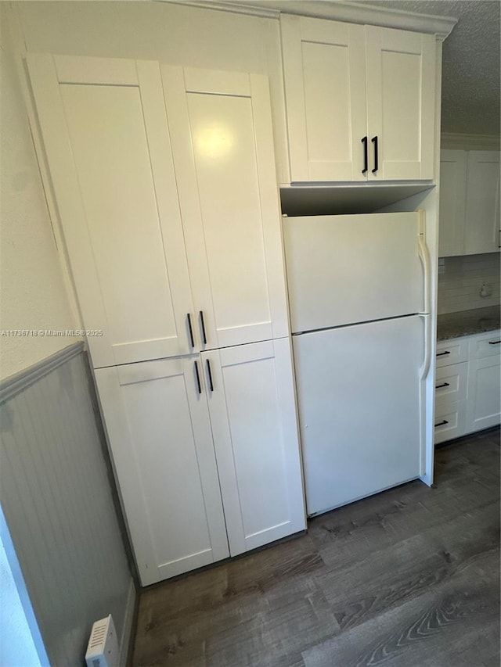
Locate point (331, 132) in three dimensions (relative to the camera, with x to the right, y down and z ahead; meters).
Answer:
(0.36, -0.90, 1.17)

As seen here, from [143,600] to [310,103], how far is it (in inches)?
93.2

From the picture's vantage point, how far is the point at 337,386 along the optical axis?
1425 millimetres

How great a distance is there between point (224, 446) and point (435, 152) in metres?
1.79

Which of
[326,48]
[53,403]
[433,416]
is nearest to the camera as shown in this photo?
[53,403]

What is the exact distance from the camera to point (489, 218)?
6.99 feet

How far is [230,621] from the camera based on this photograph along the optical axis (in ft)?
3.67

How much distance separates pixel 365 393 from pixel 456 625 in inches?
37.1

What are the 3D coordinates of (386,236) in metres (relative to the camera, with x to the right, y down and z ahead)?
(0.71, -0.51, 1.37)

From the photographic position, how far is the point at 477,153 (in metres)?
2.01

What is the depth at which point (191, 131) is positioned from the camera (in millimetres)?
997

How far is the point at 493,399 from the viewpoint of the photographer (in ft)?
6.75

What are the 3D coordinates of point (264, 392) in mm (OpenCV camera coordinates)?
(65, 283, 1248)

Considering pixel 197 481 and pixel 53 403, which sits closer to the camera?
pixel 53 403

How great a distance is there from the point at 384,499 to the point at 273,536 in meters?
0.77

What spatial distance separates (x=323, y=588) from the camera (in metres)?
1.21

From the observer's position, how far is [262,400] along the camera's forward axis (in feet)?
4.10

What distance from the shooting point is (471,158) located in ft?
6.54

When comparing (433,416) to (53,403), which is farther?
(433,416)

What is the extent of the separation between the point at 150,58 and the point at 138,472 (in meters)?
1.64

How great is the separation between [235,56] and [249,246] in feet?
2.42

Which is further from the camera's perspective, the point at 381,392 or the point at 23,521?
the point at 381,392

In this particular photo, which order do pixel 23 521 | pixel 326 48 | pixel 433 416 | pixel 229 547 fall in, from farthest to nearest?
pixel 433 416
pixel 229 547
pixel 326 48
pixel 23 521
